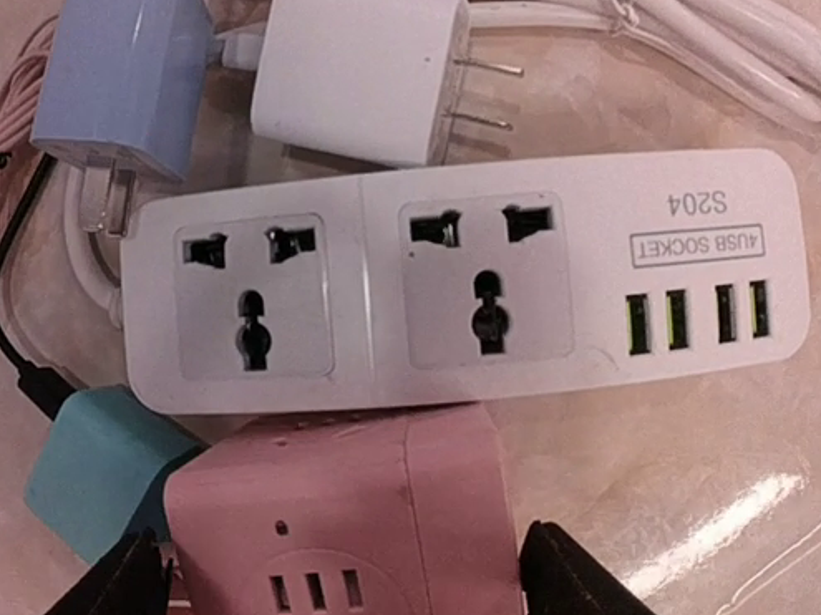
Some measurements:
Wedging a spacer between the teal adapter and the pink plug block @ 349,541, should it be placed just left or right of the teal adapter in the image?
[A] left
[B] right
B
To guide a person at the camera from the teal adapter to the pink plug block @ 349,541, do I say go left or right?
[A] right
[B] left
A
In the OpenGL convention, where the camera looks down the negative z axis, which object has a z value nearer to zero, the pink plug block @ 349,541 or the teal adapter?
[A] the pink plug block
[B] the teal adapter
A
